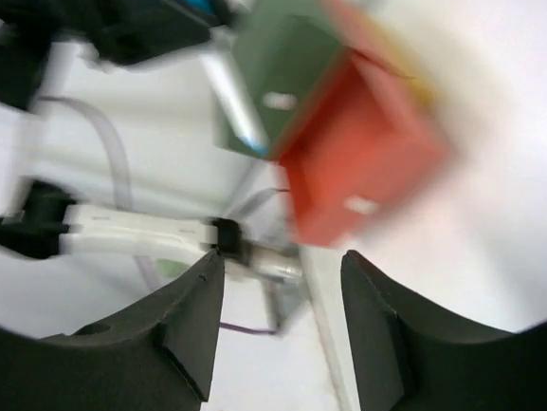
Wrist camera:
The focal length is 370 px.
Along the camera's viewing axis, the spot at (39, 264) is 44.0 inches out.
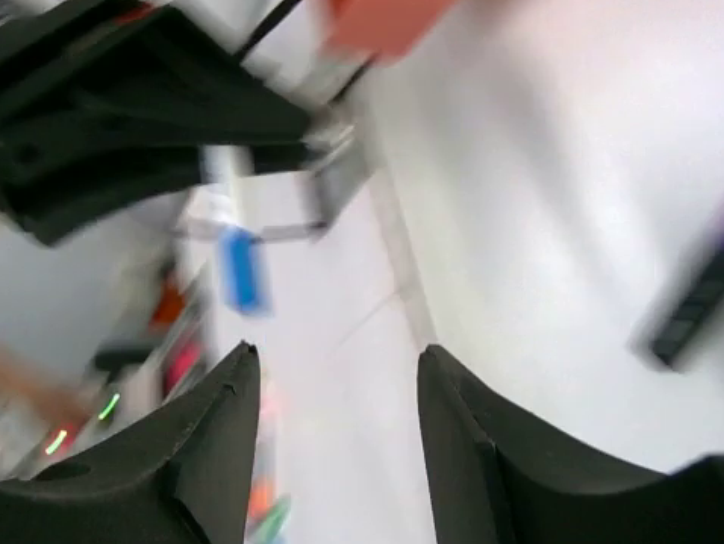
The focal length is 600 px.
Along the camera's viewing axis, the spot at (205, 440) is 3.5 inches out.
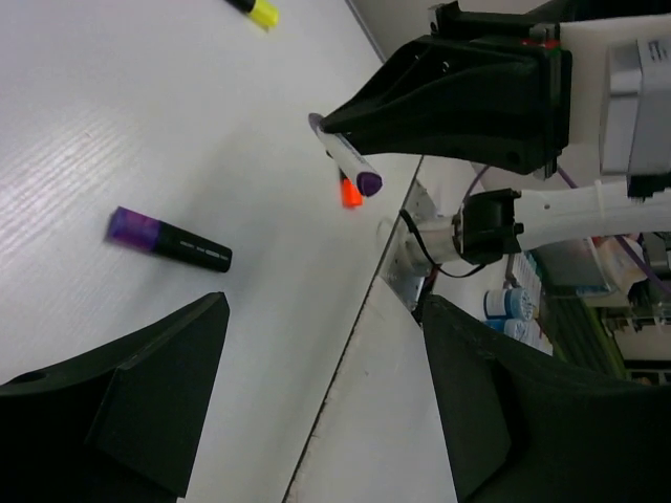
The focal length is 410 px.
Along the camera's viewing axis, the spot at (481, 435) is 3.5 inches out.
